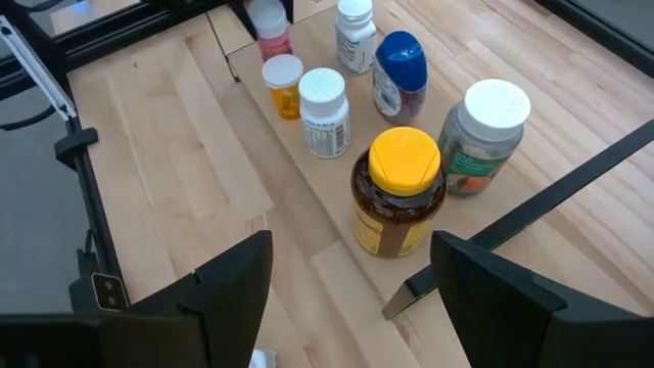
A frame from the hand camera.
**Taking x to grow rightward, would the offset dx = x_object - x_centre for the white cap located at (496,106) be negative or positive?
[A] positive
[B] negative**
[A] positive

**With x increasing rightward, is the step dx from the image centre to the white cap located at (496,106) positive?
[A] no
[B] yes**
[B] yes

